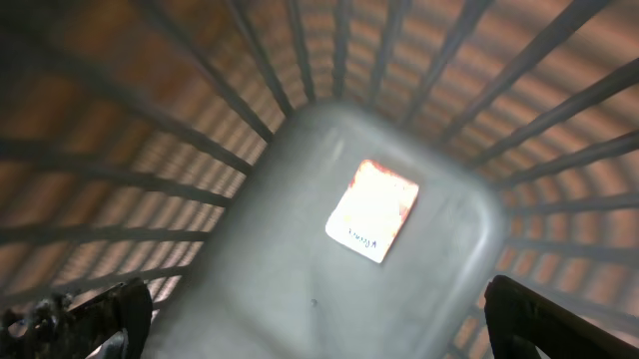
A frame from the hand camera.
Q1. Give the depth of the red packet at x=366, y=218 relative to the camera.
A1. about 29.6 cm

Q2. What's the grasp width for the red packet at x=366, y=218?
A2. about 5.9 cm

